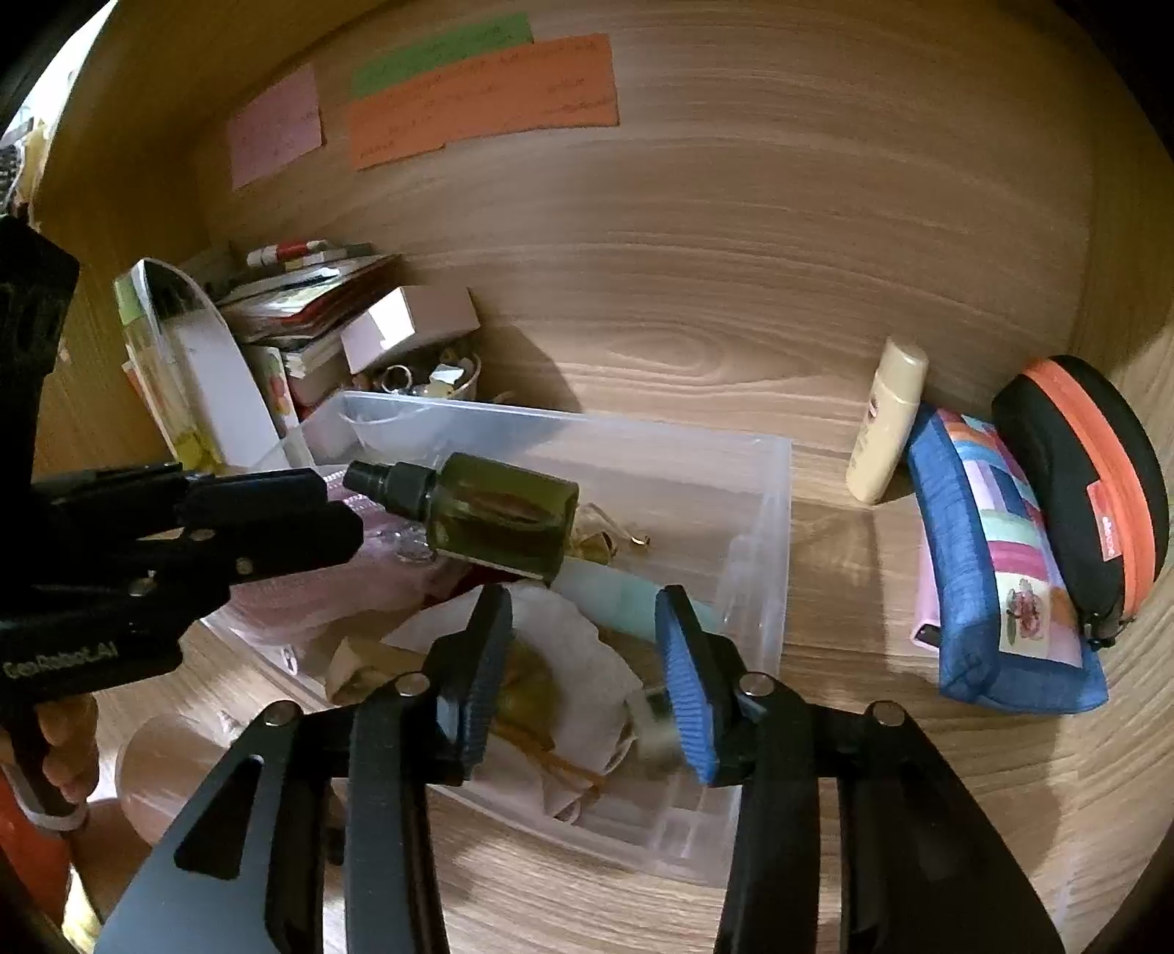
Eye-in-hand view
- what move in the camera's directions, left/right, up/down and forward/back, gets the dark green bottle at [483, 511] to where the cream bottle at [899, 382] is?
- 20.3 centimeters to the right, then 6.4 centimeters up, then 3.2 centimeters forward
- Given a maximum jaw aperture of 2 centimeters, is the dark green bottle at [483, 511] too wide to be grasped between the jaws? (Y/N)
- Y
